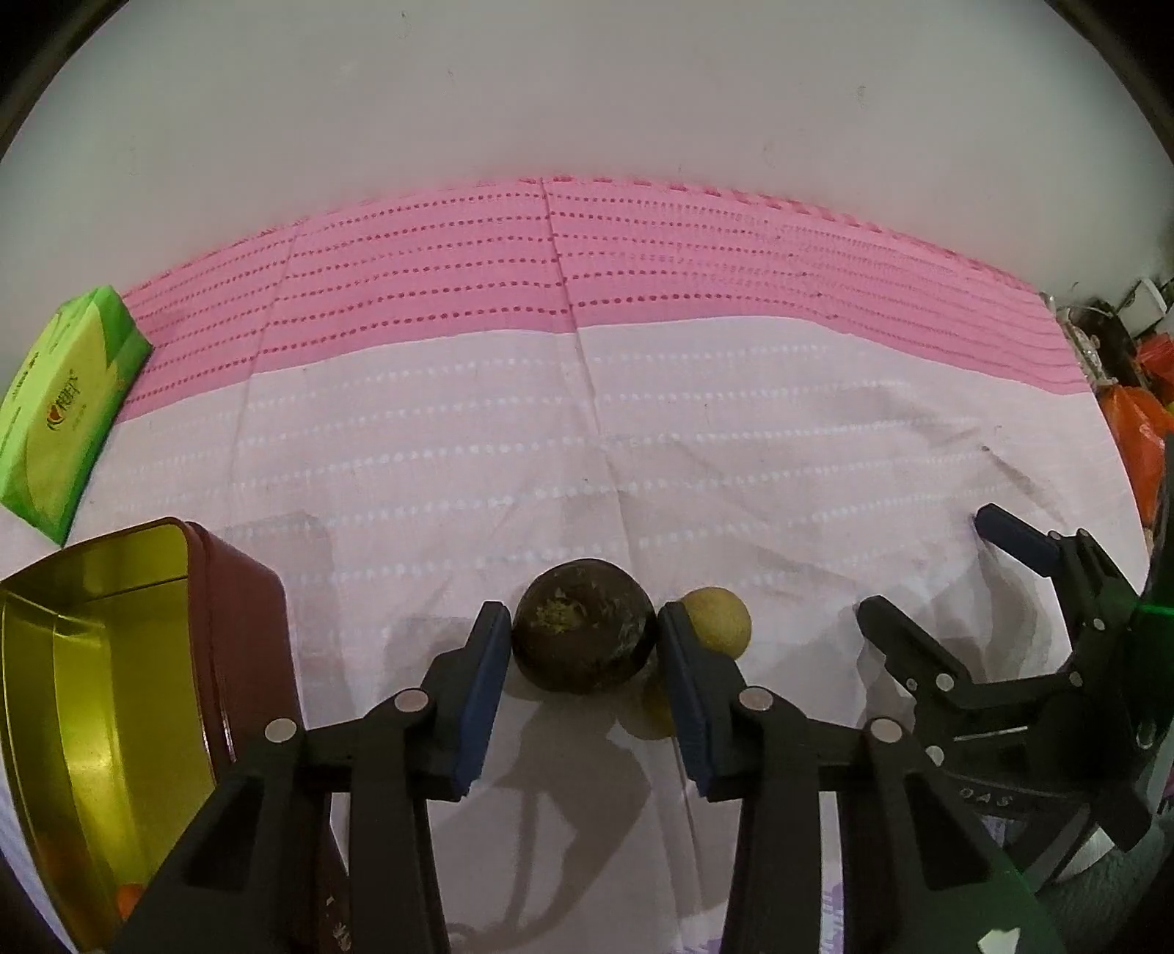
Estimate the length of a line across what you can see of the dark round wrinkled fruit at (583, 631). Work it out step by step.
Actual size ≈ 3.7 cm
Endpoints: (577, 560), (590, 693)
Size in pixels = √((590 - 577)² + (693 - 560)²) = 134 px
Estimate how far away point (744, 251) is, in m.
0.231
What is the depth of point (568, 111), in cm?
20.0
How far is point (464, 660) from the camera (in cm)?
9.2
